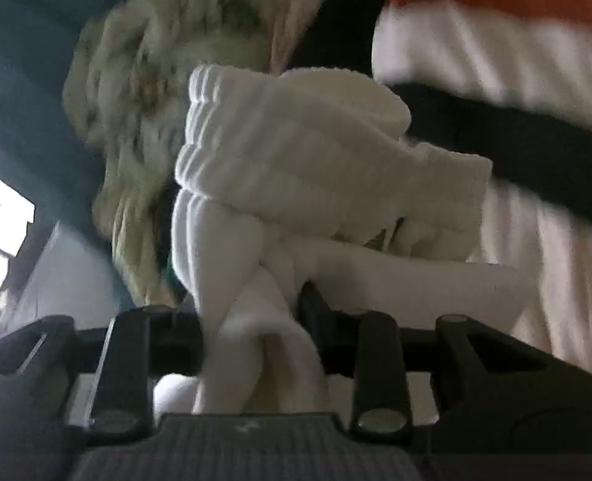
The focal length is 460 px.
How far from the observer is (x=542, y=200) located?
0.340m

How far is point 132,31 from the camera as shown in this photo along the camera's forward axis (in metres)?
1.087

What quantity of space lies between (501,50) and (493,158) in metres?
0.120

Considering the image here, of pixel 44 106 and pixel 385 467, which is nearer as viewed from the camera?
pixel 385 467

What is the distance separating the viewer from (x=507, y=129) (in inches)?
15.25

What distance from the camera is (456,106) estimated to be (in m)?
0.443

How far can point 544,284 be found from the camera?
317mm

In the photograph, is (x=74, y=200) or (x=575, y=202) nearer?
(x=575, y=202)

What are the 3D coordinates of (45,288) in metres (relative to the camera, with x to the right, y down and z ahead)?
(-0.952, 0.208, 1.578)

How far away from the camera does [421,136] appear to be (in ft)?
1.553

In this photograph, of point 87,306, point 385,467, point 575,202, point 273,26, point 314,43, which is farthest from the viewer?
point 87,306

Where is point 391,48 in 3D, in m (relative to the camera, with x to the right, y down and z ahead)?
(0.122, -0.232, 0.522)

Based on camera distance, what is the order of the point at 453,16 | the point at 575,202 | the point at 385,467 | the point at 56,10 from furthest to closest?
the point at 56,10
the point at 453,16
the point at 575,202
the point at 385,467

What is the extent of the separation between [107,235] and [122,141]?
1.082ft

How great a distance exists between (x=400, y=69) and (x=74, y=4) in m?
1.364

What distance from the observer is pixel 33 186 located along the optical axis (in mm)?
1382

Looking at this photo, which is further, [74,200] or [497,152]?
[74,200]

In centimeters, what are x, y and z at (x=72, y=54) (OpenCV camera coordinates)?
(-77.8, -63.8, 136.9)

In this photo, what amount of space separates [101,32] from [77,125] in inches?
17.12

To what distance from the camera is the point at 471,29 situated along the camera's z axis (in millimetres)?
446

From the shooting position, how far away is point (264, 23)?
1.142 metres

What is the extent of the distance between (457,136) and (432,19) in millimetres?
163

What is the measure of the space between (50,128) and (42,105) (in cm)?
8.9
